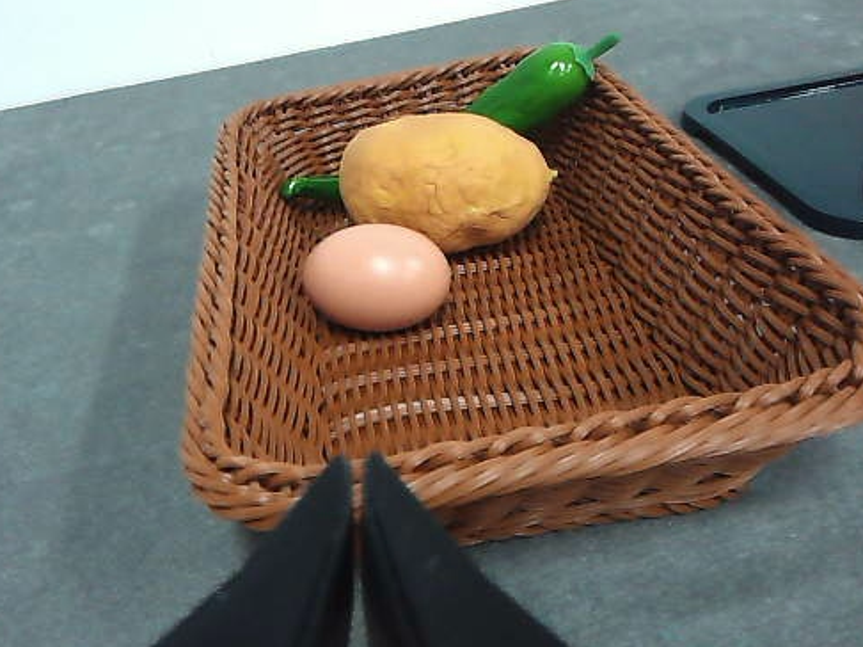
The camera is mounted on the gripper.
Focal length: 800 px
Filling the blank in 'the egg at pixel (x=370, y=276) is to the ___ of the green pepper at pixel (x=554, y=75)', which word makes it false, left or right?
Right.
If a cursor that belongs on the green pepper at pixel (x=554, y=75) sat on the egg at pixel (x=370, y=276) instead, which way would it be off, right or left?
Left.
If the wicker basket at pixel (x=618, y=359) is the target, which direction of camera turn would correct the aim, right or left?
Right.
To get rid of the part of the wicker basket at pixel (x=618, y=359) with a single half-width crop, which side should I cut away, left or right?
Right.
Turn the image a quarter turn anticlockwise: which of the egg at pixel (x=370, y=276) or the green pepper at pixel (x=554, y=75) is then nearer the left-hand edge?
The green pepper.
